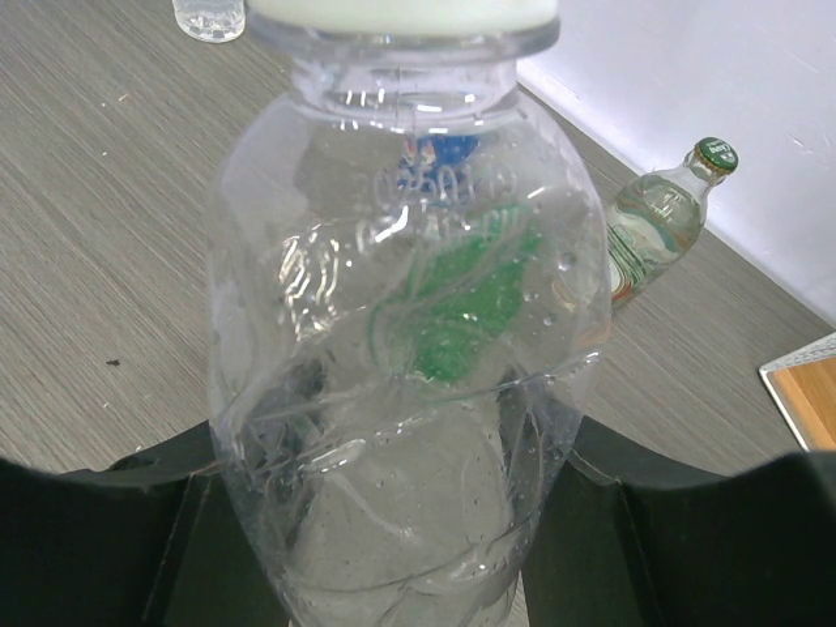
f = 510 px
the bottle @ (657, 214) grip opening:
6.1 cm
the bottle @ (657, 214) depth (from camera):
34.1 cm
